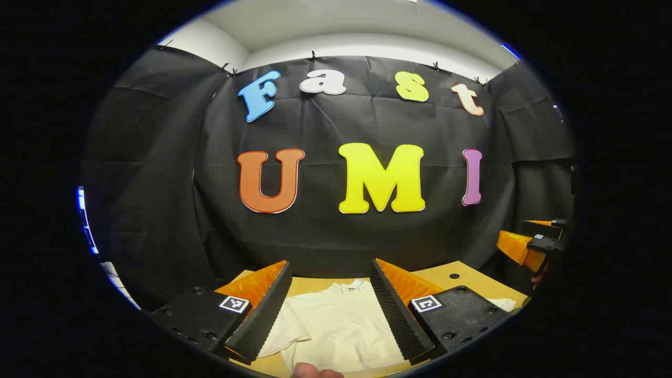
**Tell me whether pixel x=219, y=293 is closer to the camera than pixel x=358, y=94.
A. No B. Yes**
B.

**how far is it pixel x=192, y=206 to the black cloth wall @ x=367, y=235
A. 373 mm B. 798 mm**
B.

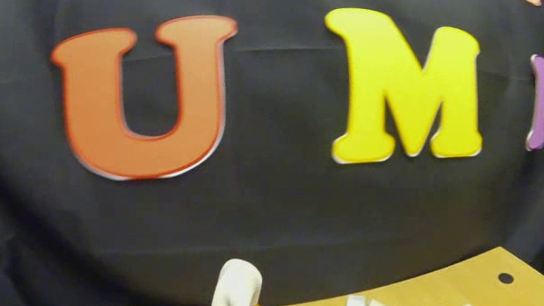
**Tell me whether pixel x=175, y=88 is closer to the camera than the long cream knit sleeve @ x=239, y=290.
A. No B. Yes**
A.

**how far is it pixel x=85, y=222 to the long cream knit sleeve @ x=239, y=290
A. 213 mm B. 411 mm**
B.

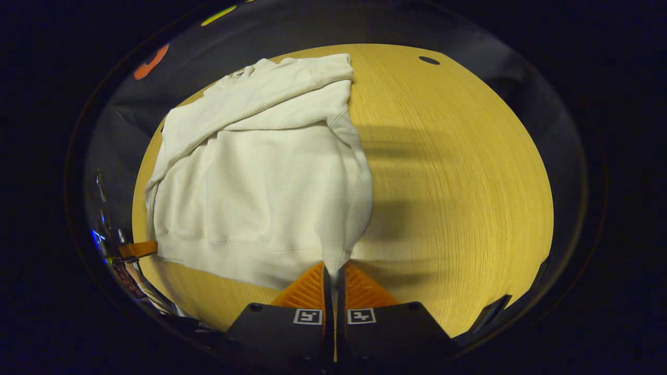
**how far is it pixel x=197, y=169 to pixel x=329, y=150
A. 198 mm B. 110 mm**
A.

